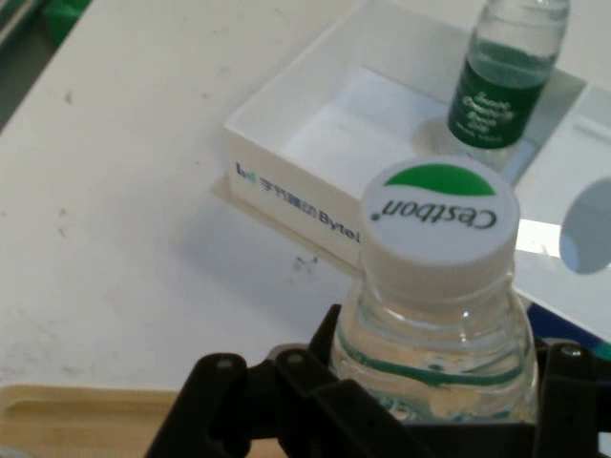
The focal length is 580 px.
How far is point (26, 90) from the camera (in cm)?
78.2
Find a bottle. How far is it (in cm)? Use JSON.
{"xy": [518, 33], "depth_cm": 37.5}
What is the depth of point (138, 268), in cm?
43.1
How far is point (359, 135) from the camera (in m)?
0.509
